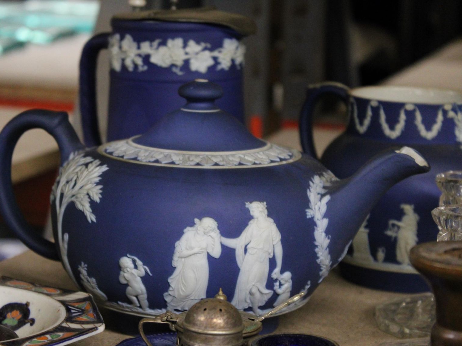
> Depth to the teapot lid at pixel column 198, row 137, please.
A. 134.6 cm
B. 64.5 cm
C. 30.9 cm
B. 64.5 cm
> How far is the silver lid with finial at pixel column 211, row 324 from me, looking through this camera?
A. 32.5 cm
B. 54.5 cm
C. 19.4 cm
B. 54.5 cm
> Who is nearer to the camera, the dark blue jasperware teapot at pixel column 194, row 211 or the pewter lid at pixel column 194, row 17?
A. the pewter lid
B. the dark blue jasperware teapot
B. the dark blue jasperware teapot
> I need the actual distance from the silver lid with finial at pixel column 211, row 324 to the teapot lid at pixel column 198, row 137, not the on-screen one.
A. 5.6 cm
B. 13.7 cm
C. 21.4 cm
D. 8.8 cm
B. 13.7 cm
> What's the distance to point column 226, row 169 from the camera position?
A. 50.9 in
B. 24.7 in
B. 24.7 in
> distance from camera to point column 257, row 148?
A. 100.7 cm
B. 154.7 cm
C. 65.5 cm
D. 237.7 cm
C. 65.5 cm
